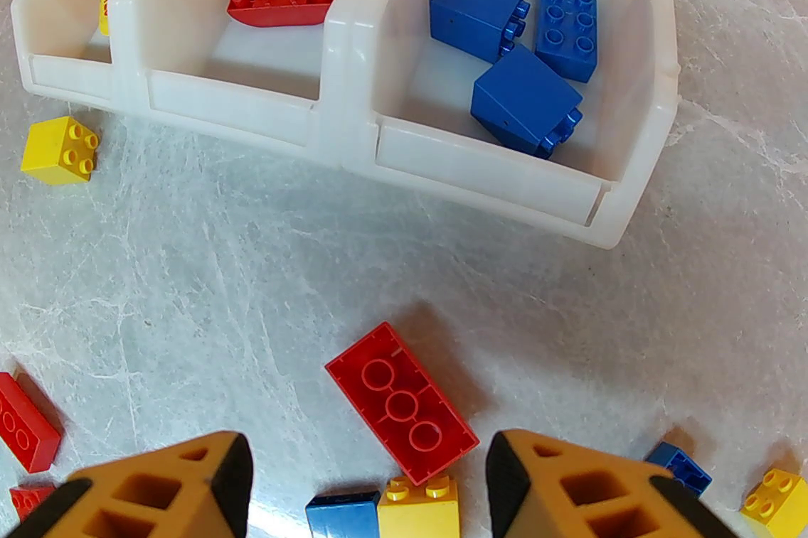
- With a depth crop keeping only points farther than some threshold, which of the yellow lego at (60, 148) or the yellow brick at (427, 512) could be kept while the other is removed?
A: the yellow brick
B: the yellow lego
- B
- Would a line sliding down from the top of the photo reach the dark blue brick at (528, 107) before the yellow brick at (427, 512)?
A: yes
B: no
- A
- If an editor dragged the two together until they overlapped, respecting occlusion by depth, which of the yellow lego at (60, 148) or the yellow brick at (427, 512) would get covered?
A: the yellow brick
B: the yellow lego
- B
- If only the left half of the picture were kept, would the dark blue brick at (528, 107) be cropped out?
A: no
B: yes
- B
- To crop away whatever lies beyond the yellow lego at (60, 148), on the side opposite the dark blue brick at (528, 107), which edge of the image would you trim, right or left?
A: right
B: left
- B
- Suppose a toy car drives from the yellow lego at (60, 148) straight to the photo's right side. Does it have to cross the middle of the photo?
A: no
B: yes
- B
